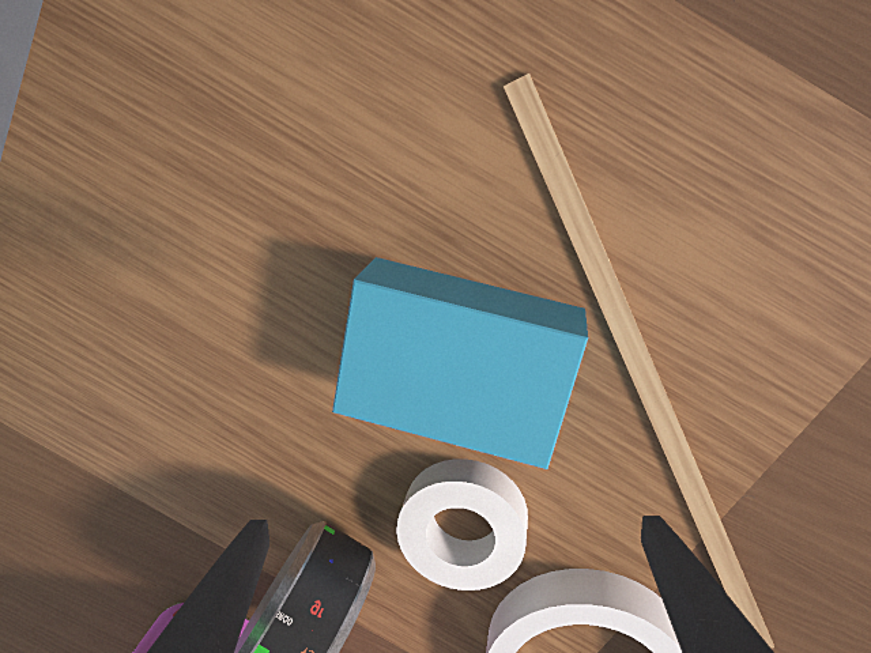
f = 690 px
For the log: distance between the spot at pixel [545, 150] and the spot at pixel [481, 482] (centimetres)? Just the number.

14.5

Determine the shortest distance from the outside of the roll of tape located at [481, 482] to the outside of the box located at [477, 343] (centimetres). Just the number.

2.6

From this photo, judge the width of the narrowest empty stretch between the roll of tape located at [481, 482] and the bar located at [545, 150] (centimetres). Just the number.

6.8

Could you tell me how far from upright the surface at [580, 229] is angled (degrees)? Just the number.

90

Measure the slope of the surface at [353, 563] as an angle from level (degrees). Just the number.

87

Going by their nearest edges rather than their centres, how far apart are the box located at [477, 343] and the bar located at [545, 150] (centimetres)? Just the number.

0.6

